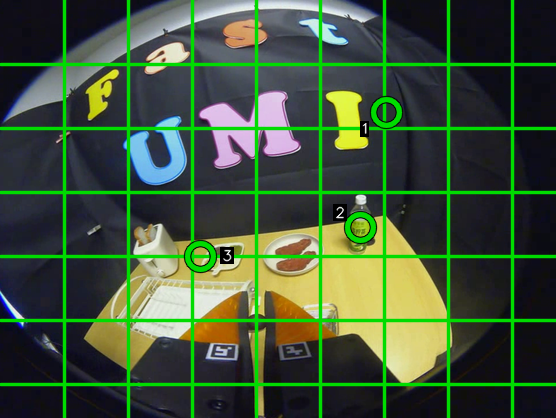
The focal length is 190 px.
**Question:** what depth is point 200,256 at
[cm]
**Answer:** Somewhere near 70.0cm.

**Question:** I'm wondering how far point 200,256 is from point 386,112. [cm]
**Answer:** That's roughly 110.3cm.

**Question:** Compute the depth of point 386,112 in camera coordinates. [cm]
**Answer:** That's 66.0cm.

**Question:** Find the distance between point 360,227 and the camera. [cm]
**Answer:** Approximately 51.2cm.

